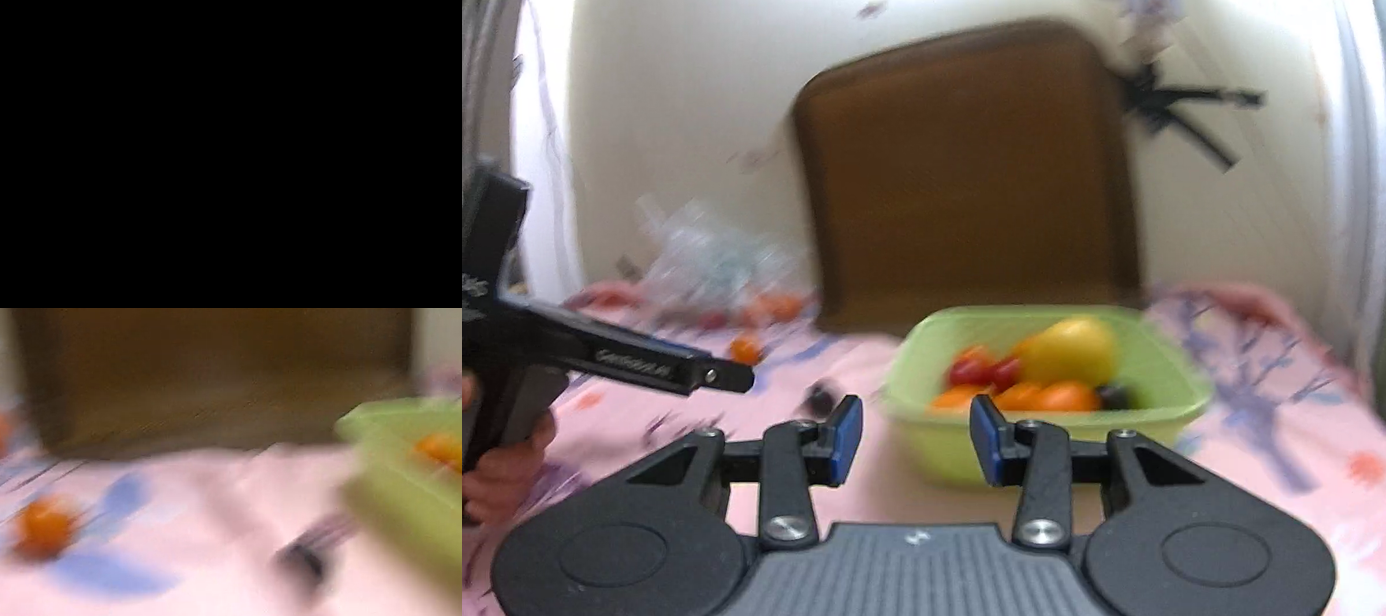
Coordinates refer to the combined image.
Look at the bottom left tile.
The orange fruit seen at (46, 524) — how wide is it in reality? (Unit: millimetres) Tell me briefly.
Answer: 33 mm or so.
